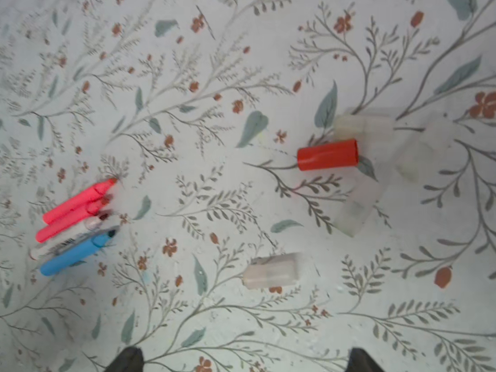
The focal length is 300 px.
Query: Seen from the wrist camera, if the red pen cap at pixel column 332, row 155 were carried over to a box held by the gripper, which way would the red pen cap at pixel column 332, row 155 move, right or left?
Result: left
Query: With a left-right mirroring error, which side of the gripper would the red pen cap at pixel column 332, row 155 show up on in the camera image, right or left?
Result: left
